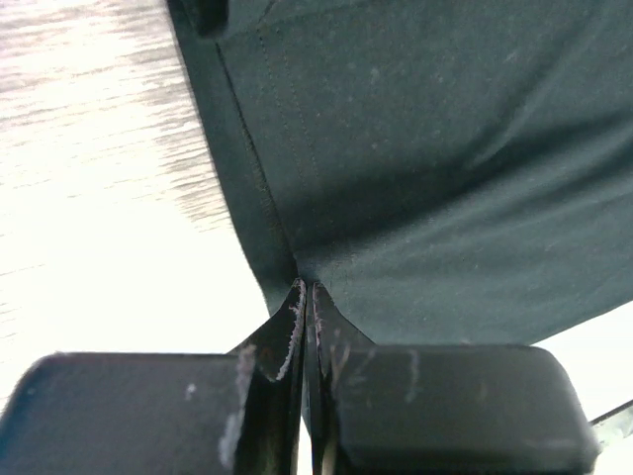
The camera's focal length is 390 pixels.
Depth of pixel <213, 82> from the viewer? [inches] I'd say 5.2 inches.
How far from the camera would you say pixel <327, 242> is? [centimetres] Depth: 18.6 centimetres.
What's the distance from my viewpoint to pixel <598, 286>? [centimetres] It's 30.3 centimetres away.
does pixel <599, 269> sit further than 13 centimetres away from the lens Yes.
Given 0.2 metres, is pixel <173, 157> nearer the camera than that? Yes.
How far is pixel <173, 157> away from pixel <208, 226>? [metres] Somewhere around 0.031 metres.
